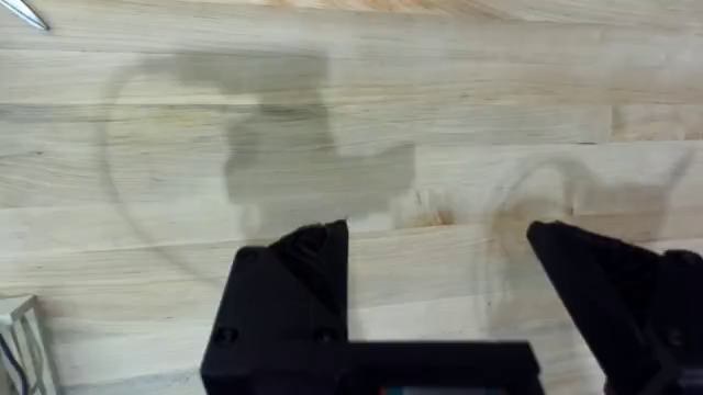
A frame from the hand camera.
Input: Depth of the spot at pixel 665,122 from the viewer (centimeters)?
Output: 51.5cm
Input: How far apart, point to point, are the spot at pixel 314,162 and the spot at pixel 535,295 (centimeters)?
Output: 33.6cm
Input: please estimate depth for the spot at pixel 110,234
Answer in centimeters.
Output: 39.0cm
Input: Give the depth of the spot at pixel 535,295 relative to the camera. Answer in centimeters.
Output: 51.8cm
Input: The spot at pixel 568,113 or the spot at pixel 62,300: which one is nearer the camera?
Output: The spot at pixel 62,300
